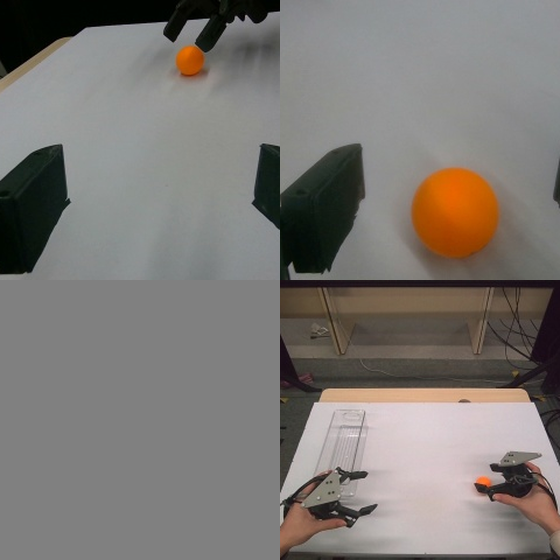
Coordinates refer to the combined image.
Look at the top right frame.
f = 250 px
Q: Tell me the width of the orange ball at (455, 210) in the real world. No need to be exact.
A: Width-wise, the orange ball at (455, 210) comes in at 4 cm.
